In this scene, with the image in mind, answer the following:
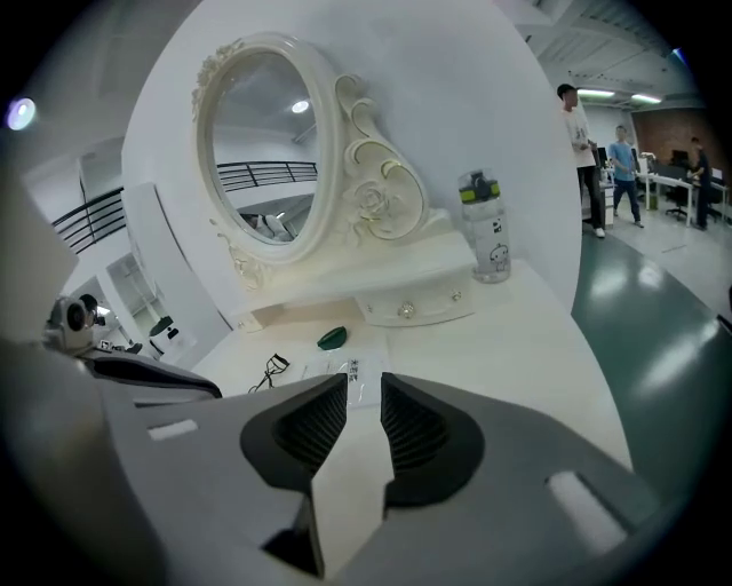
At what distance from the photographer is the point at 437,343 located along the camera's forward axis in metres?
0.21

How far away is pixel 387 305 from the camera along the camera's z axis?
0.808 ft

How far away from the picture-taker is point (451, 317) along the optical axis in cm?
22.4

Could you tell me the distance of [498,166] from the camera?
0.20m

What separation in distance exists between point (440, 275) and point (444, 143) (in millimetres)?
224

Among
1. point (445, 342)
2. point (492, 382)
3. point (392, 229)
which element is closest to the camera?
point (492, 382)

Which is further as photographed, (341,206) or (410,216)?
(341,206)

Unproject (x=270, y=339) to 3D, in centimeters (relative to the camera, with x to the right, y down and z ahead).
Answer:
(-24.4, 13.1, 41.9)

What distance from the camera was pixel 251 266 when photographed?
519 mm

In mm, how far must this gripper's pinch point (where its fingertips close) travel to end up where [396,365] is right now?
119

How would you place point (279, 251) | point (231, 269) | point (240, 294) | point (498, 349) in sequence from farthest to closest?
point (240, 294)
point (231, 269)
point (279, 251)
point (498, 349)

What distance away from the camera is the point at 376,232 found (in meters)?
0.32

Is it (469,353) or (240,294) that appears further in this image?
(240,294)

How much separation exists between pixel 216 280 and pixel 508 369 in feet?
3.75

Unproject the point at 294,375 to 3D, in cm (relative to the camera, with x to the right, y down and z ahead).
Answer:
(-11.3, 14.3, 25.9)

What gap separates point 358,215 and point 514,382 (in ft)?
1.09

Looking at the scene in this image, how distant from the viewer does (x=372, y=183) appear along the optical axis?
26.7cm

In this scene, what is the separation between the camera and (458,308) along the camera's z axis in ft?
0.70

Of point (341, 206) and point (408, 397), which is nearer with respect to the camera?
point (408, 397)

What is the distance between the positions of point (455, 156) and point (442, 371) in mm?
317

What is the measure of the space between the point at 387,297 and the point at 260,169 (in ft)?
17.76

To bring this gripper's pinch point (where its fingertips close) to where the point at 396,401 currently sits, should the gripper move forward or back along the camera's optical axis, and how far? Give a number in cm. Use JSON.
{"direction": "back", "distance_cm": 1.8}

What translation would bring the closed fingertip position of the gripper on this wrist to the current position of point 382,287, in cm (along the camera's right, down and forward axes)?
(3.2, -5.6, 11.4)

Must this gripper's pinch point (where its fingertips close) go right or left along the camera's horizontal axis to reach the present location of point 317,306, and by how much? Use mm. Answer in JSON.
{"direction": "left", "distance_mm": 121}

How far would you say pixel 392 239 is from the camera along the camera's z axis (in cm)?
31.1

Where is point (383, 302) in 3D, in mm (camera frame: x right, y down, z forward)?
(30, 18, 247)

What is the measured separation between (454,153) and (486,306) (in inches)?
9.67
